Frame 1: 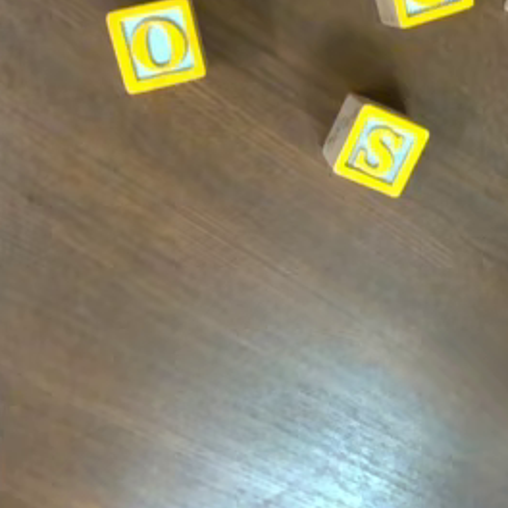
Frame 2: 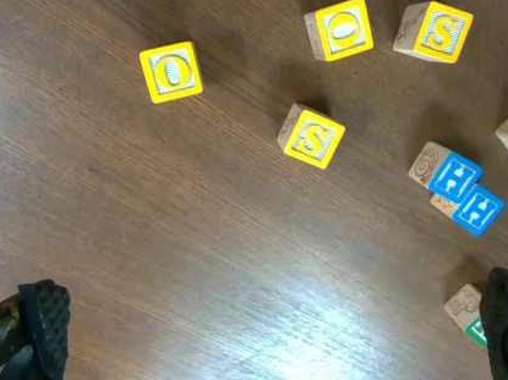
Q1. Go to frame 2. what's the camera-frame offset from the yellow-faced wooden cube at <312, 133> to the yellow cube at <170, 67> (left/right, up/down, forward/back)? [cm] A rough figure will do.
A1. 8 centimeters to the left, 4 centimeters up, 2 centimeters back.

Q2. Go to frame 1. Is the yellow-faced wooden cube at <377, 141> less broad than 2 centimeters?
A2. No.

